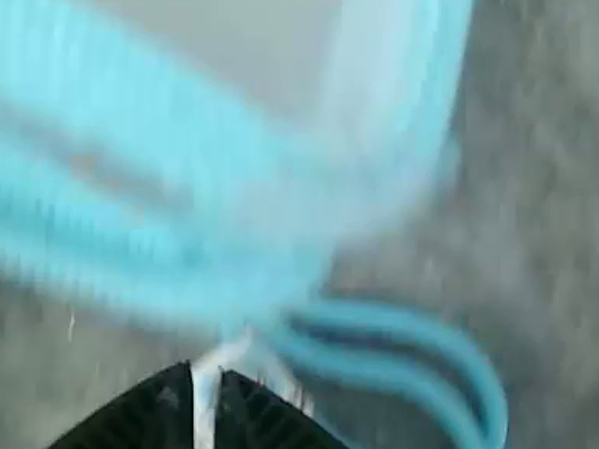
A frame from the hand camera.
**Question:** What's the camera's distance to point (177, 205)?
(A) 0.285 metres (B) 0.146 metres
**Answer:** B

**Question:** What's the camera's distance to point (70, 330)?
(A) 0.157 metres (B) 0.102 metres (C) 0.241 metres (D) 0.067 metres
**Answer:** A

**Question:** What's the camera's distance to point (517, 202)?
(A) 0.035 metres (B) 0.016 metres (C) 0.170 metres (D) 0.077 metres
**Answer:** C

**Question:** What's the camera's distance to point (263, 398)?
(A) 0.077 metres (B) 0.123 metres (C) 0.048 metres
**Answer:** B

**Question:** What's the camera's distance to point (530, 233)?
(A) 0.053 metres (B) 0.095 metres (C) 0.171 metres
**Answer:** C

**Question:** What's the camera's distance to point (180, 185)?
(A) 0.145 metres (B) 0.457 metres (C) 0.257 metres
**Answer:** A

